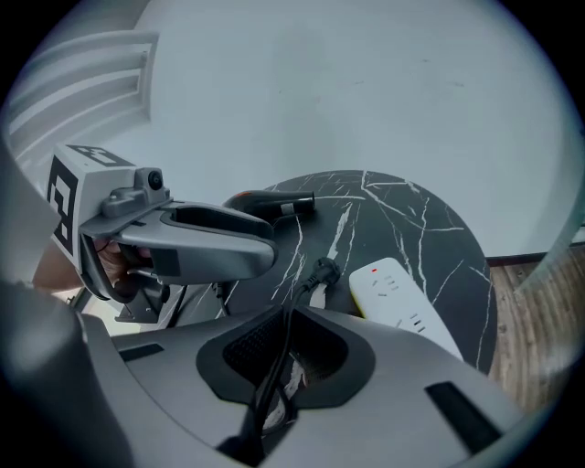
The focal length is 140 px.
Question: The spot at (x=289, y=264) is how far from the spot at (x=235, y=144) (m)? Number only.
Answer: 0.661

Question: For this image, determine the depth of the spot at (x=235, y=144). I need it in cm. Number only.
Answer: 56.7

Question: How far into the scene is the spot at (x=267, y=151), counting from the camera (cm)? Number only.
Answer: 55.0

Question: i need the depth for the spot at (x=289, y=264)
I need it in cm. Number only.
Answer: 20.9

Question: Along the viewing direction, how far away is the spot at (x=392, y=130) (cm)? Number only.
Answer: 34.0

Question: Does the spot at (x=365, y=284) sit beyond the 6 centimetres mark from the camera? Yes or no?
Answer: yes

